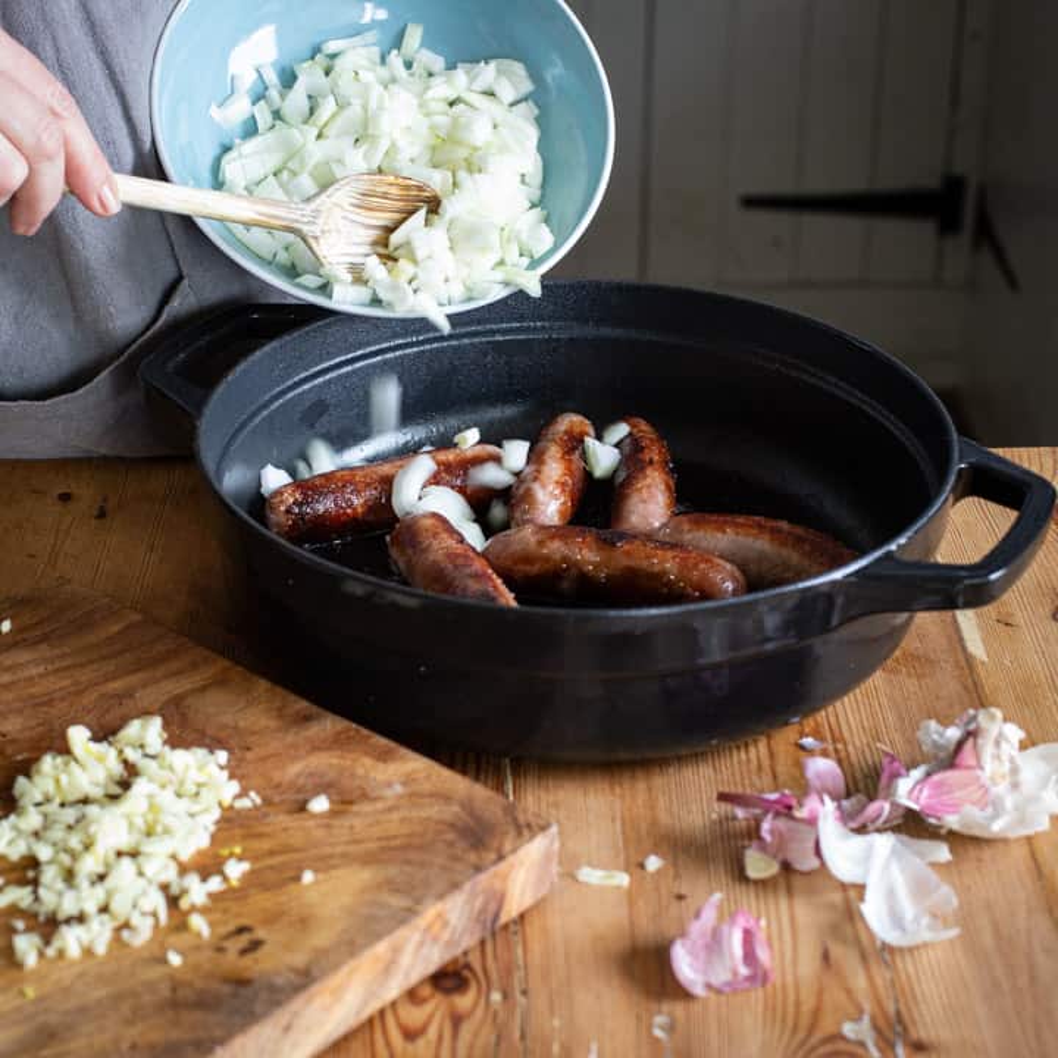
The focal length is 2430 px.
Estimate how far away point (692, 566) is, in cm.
90.8
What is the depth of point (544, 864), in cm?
81.7
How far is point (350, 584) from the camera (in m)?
0.830
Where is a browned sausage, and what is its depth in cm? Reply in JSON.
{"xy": [607, 567], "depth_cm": 91.6}
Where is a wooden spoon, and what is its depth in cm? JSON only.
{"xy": [315, 218], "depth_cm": 97.4}
